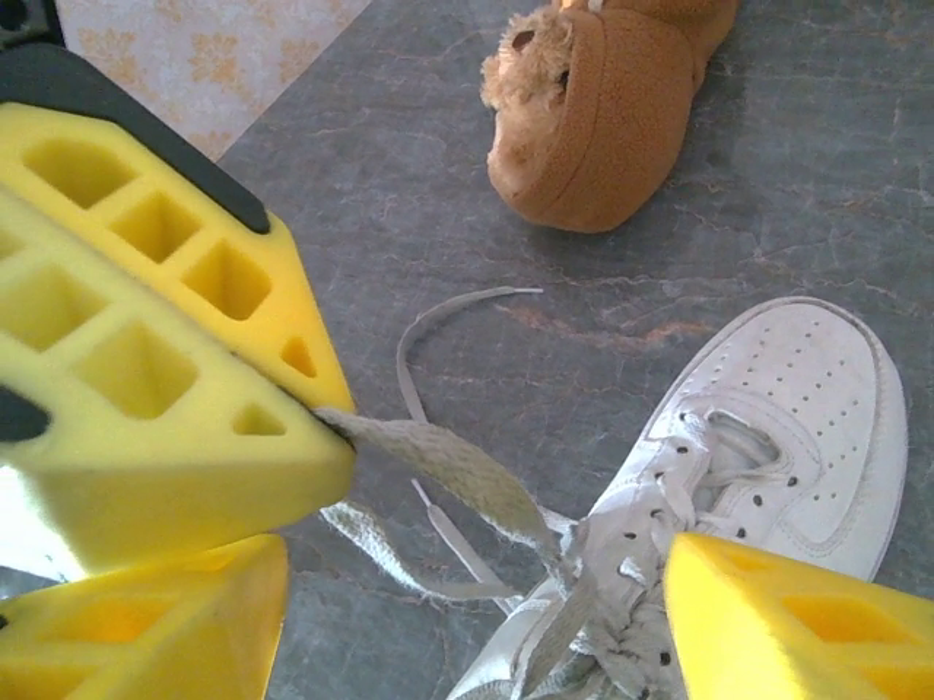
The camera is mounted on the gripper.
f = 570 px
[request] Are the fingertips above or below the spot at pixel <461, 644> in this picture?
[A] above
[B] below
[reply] A
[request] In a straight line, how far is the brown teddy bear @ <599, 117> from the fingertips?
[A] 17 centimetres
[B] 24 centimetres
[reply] B
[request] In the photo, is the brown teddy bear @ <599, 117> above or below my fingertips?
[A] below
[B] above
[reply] B
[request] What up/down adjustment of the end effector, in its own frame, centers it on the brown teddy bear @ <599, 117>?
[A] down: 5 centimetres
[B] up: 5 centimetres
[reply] B
